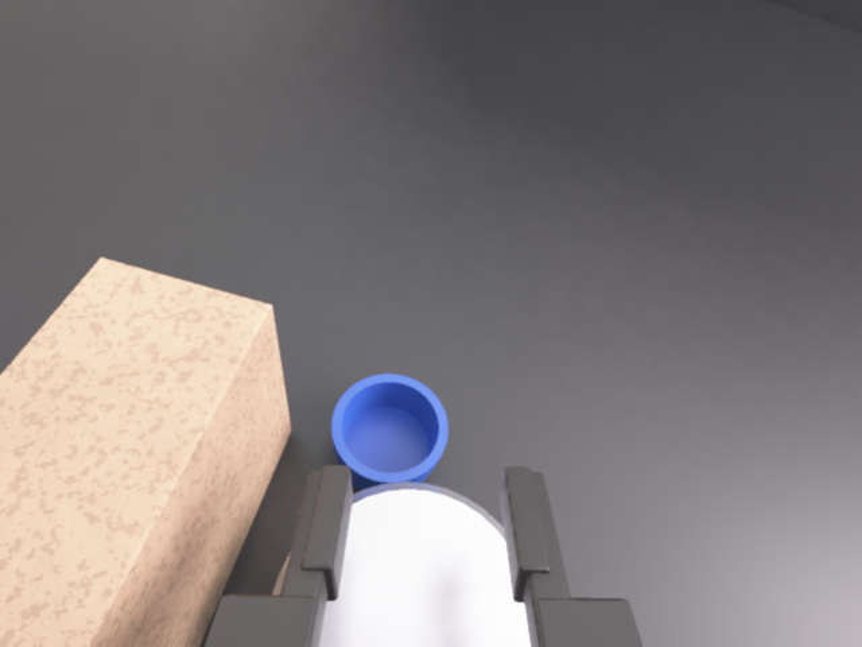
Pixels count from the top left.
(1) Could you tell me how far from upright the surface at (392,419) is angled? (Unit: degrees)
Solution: about 90°
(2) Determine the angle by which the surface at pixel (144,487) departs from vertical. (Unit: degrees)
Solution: about 90°
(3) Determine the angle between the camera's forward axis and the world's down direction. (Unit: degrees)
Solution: about 37°
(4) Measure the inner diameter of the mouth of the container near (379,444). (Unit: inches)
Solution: about 1.5 inches
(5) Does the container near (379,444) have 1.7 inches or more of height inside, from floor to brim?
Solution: no
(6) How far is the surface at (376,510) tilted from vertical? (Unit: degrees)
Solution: about 90°
